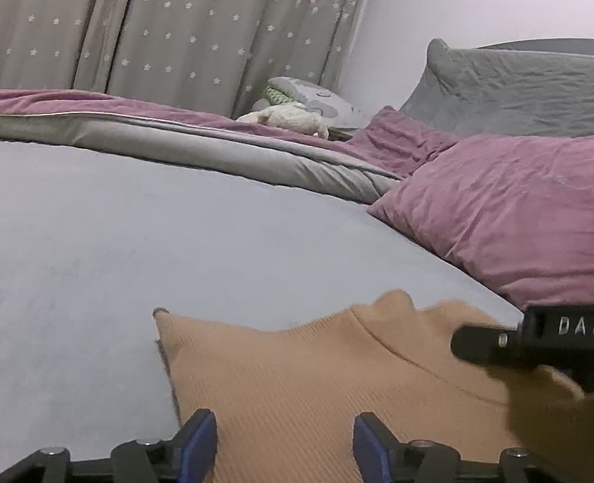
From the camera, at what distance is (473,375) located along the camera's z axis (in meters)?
0.18

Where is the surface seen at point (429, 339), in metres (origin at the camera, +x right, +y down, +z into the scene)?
(0.068, 0.048, 0.214)

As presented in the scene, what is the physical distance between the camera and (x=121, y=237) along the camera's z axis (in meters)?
0.43

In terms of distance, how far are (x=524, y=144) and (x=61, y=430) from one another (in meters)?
0.83

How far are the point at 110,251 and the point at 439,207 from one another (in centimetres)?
57.9

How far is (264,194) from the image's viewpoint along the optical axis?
0.83 metres

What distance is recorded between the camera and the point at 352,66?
235.4cm

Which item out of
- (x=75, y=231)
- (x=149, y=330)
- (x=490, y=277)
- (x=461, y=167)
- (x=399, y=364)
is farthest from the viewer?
(x=461, y=167)

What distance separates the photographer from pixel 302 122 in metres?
1.12

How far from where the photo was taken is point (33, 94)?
851 mm

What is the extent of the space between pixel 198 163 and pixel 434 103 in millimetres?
928

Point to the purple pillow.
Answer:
(548, 217)

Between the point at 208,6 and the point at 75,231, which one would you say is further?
the point at 208,6

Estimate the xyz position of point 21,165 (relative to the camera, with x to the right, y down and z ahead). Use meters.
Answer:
(-0.447, -0.144, 0.617)

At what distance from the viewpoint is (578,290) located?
0.49m

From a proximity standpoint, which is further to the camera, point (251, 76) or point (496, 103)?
point (251, 76)

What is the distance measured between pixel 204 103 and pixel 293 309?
2056 mm

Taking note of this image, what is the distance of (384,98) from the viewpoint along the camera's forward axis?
2.01m
